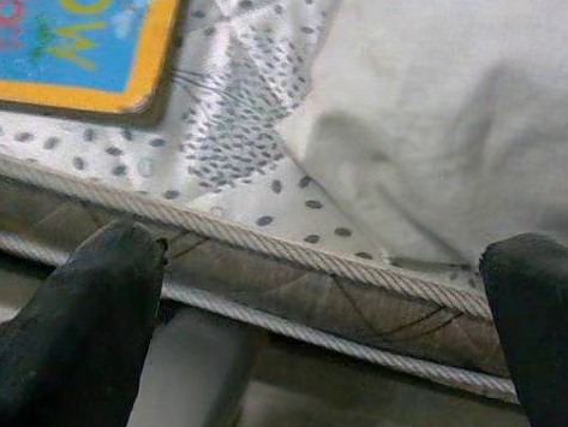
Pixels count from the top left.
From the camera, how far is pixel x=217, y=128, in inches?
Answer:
11.4 inches
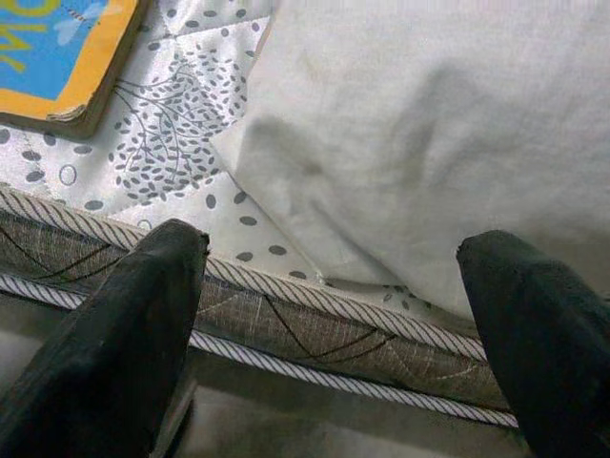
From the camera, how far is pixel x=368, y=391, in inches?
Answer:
9.5 inches
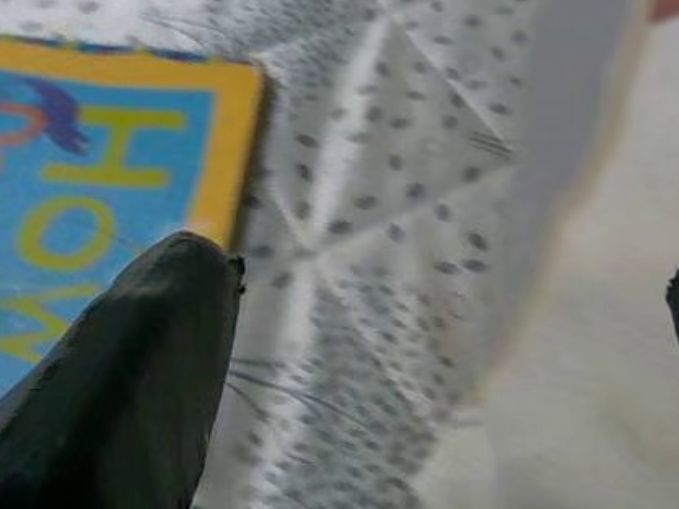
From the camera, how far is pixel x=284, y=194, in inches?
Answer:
10.5 inches
